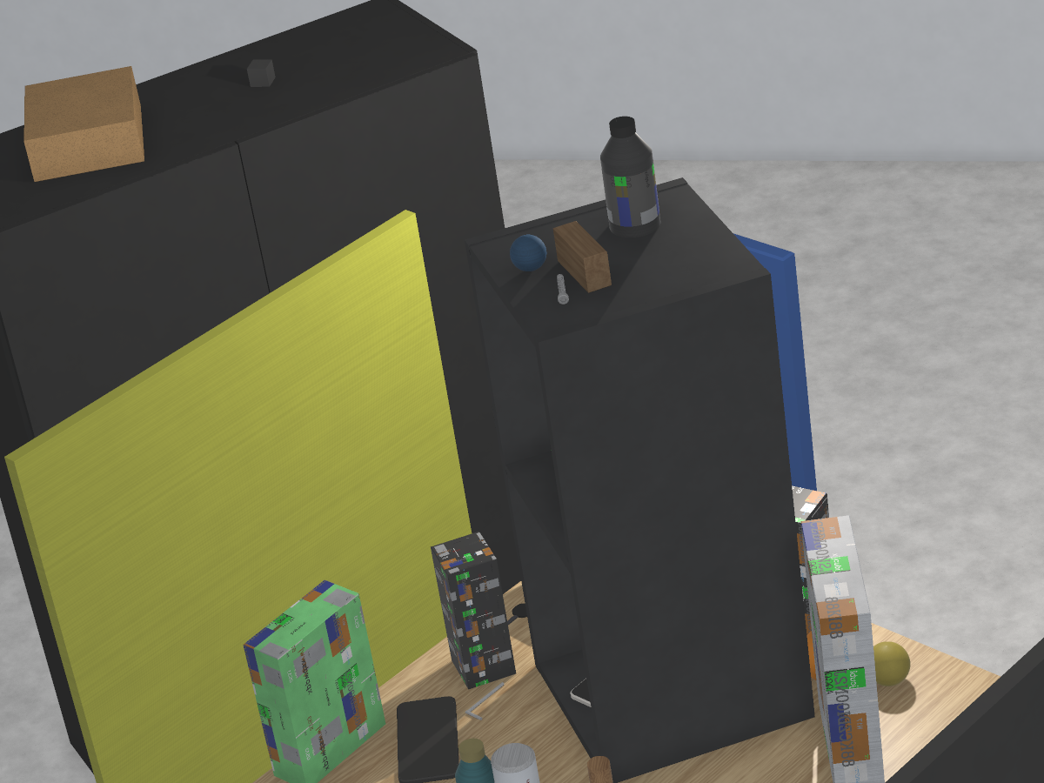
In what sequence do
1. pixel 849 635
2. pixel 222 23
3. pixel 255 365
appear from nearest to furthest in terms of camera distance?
pixel 849 635 → pixel 255 365 → pixel 222 23

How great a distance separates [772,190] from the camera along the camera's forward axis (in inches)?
254.16

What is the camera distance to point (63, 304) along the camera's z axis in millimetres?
4294

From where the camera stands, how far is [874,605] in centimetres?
507.4

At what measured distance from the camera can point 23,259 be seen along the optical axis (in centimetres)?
422.7

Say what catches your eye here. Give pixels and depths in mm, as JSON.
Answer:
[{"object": "ball", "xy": [528, 252], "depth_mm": 3189}, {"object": "box", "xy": [473, 610], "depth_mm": 3563}]

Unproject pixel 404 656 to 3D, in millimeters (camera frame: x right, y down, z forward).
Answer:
(-178, 400, 4174)

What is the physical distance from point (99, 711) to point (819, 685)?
3.271ft

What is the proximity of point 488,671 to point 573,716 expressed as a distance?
0.154 meters

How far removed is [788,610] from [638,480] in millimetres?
303

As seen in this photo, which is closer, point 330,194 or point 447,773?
point 447,773

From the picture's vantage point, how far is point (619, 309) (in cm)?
311.7

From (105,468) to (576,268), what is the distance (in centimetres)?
79.2

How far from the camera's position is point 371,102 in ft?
14.527

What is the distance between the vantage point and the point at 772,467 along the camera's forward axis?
327.1cm

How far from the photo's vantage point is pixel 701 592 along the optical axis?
3.326 meters

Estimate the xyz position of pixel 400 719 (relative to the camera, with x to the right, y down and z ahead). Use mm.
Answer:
(-157, 424, 3575)

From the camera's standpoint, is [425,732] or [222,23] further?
[222,23]
